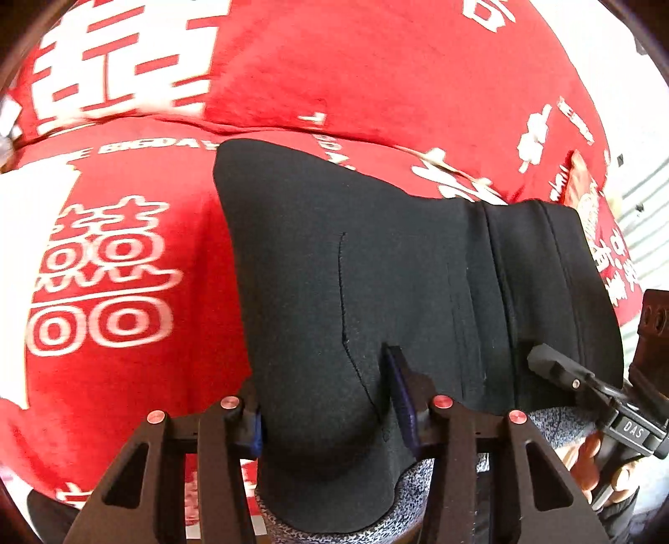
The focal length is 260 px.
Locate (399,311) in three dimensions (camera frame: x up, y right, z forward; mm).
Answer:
(-12, 30, 119)

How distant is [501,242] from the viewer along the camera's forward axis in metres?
0.162

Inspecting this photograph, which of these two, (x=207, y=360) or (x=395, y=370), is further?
(x=207, y=360)

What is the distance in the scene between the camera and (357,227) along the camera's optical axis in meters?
0.117

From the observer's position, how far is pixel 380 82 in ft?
0.999

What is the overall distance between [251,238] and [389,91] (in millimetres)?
381

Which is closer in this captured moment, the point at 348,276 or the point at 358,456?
the point at 358,456

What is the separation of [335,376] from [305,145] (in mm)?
381

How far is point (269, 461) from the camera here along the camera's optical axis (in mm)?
76

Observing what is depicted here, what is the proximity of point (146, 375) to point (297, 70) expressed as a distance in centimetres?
41.3

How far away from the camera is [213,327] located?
0.217m

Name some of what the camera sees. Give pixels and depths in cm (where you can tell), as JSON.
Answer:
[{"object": "red printed cushion", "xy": [586, 201]}, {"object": "red sofa cover", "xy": [126, 335], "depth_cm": 16.6}]

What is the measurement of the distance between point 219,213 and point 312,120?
0.224 meters

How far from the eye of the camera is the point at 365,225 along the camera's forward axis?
0.120 metres

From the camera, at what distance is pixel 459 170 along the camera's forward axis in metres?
0.509

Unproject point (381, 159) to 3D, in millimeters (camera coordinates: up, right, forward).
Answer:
(220, 79, 414)

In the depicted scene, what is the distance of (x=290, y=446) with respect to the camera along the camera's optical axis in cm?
7.5
